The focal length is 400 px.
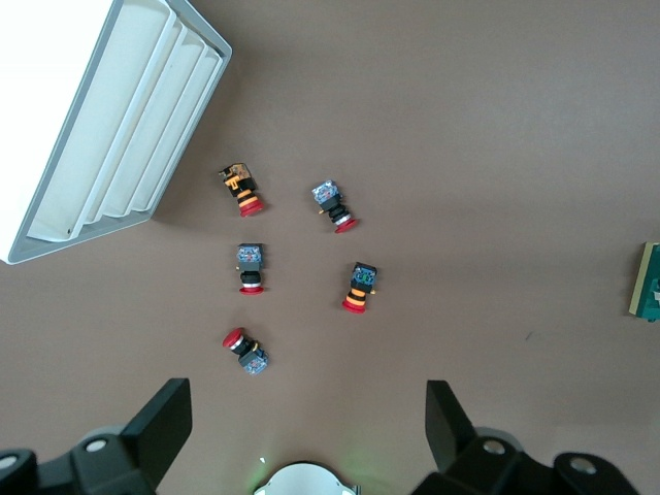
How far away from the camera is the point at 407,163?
0.608 metres

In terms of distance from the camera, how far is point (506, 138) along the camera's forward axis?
0.599 meters

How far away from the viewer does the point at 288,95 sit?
1.923ft

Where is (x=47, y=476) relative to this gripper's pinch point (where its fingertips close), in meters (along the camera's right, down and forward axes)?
(-0.063, -0.005, -0.063)

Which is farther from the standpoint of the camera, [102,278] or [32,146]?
[102,278]

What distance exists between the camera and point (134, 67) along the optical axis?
1.237 feet

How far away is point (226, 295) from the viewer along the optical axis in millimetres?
657

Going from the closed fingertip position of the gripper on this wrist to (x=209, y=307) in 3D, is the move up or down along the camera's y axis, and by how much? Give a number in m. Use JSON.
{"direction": "down", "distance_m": 0.031}

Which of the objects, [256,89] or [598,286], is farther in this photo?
[598,286]

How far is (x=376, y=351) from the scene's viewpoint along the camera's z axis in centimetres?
67.9

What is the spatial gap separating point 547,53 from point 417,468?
0.722 meters

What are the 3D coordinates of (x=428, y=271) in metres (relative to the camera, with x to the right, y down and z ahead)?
(0.154, 0.032, 0.647)

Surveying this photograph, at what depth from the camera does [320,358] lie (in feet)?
2.239

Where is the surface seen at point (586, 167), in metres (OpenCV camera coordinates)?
(0.389, -0.130, 0.609)

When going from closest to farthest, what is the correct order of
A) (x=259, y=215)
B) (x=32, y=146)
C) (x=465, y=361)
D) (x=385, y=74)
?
(x=32, y=146), (x=385, y=74), (x=259, y=215), (x=465, y=361)

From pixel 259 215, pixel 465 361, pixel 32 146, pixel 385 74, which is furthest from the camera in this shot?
pixel 465 361

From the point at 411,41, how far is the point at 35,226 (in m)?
0.519

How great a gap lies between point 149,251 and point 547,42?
0.677m

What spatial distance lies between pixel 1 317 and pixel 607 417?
1.066 metres

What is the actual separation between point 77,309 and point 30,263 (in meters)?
0.104

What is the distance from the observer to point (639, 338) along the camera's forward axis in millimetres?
673

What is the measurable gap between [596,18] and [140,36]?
1.964ft

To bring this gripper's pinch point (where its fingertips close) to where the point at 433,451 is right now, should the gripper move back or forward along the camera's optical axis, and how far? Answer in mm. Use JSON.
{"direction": "back", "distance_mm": 26}

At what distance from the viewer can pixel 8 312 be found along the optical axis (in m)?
0.665

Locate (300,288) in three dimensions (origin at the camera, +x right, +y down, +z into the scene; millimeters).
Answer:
(-53, 59, 654)

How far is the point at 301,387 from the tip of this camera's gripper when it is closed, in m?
0.561

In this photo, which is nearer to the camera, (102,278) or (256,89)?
(256,89)
